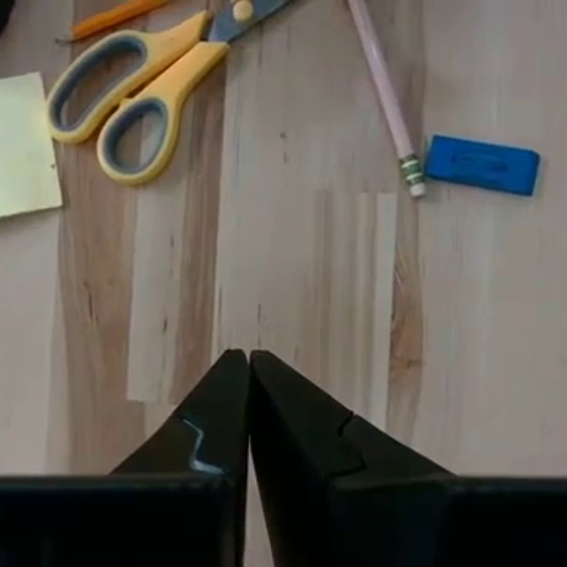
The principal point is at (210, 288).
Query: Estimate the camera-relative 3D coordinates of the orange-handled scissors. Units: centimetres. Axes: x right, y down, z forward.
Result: -1.5, -12.0, 26.4
